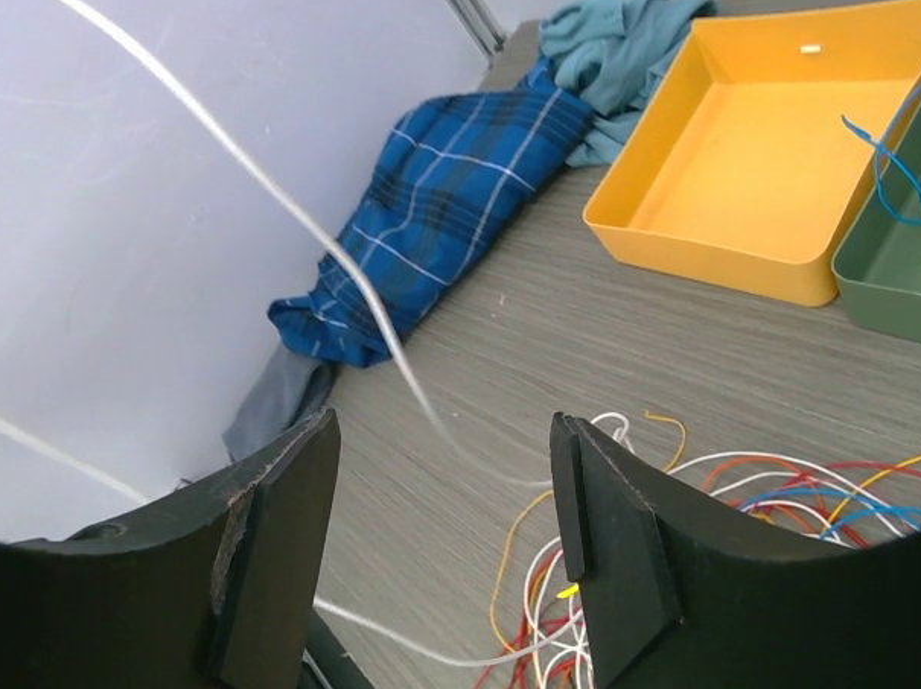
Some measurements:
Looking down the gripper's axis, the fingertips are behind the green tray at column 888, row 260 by 21 centimeters.
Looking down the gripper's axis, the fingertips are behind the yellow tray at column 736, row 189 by 32 centimeters.
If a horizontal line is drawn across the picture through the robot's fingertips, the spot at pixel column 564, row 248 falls above it.
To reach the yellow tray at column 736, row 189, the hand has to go right.
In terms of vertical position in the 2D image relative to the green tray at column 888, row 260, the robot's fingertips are further down.
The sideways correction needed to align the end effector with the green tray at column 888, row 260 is 28 centimeters right.
